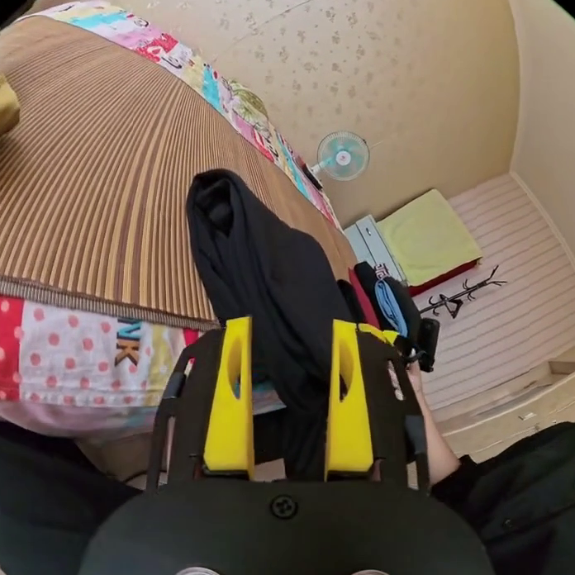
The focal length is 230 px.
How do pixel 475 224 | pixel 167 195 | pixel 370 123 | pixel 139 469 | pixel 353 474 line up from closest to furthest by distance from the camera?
pixel 353 474
pixel 167 195
pixel 139 469
pixel 370 123
pixel 475 224

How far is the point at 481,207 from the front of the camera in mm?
2407

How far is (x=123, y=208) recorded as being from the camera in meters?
0.276

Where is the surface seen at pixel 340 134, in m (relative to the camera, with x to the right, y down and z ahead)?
(0.385, -1.172, 1.560)

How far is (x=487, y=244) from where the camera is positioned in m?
2.295

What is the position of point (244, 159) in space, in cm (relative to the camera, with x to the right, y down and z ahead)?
(-15.2, -46.3, 77.5)

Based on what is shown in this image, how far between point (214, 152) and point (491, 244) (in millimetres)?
3233

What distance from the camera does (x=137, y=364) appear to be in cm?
22.0

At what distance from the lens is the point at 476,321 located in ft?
7.394

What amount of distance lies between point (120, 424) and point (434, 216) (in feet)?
10.114

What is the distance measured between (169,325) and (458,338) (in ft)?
10.246

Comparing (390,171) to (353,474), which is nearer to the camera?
(353,474)

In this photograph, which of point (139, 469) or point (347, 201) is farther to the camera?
point (347, 201)

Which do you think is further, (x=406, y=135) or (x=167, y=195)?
(x=406, y=135)

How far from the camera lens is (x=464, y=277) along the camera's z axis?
7.682 ft

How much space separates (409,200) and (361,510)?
3.239 m

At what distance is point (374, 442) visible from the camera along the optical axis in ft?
0.194

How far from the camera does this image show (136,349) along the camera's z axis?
0.222 m

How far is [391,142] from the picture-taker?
6.341 feet

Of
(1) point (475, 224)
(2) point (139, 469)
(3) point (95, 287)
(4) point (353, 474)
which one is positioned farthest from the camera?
(1) point (475, 224)

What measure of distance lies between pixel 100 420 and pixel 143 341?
0.116 metres

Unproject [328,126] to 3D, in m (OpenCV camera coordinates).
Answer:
(0.327, -1.371, 1.733)

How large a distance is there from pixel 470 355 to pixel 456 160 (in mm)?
2359
